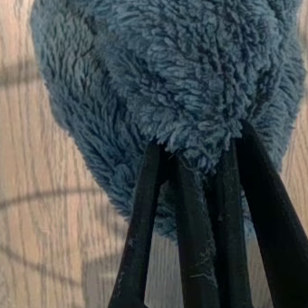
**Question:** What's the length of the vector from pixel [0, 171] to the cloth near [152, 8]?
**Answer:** 41.4 cm

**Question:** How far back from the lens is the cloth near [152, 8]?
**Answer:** 11.7 cm

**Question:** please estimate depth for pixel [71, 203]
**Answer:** 52.0 cm

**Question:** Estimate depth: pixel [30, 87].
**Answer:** 47.8 cm

